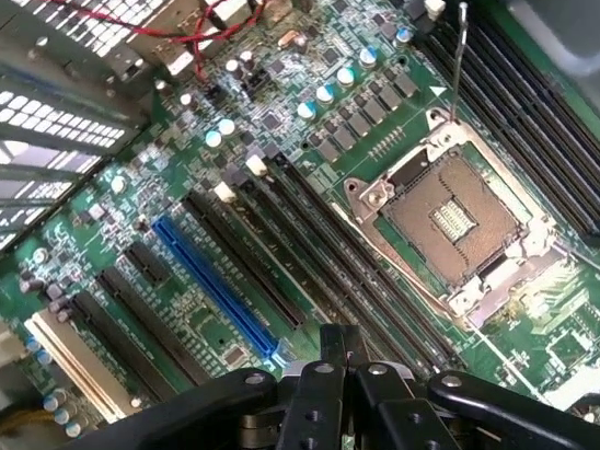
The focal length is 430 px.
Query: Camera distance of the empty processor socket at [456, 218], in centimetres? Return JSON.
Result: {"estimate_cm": 22.3}
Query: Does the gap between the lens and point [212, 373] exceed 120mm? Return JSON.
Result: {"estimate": true}
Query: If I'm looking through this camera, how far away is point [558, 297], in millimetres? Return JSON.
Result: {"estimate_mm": 223}
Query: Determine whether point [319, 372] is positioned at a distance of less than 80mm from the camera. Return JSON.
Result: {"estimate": false}
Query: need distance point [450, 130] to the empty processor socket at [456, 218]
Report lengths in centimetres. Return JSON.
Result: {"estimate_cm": 4.5}
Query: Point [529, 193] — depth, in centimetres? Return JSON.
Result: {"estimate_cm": 22.1}
